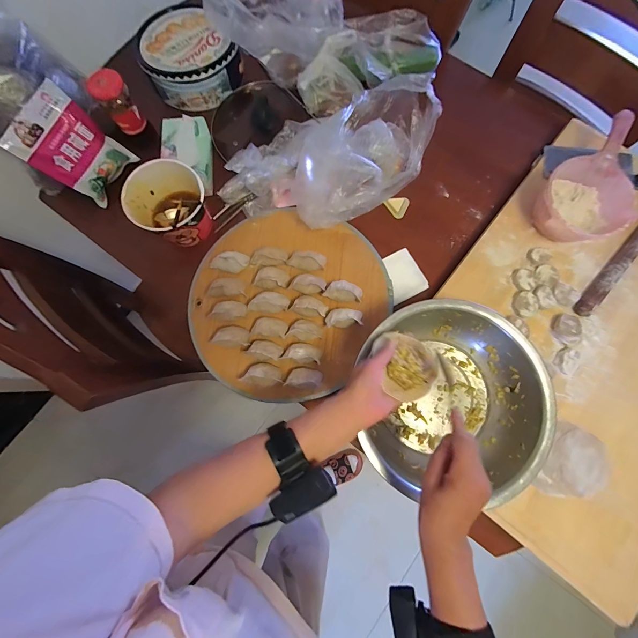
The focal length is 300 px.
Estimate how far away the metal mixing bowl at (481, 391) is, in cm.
50.0
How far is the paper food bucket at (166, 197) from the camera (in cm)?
60.3
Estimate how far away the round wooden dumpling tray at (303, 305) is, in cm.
59.7
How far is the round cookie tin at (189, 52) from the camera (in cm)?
69.6
